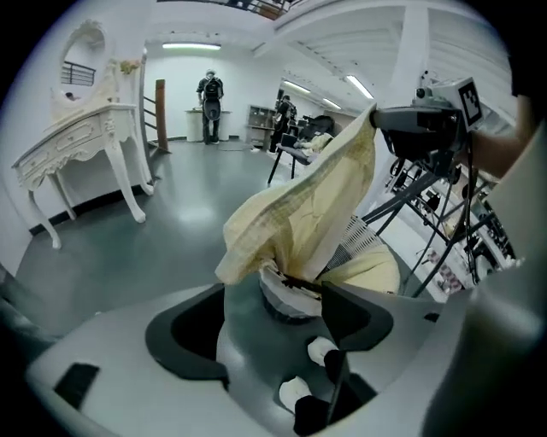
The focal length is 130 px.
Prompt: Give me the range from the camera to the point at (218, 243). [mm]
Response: 691

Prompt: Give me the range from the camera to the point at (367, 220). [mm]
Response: 542

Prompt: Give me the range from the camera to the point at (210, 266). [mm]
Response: 581

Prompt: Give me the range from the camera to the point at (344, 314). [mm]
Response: 58

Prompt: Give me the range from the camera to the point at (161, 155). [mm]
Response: 1589

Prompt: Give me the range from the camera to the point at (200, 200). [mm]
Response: 946

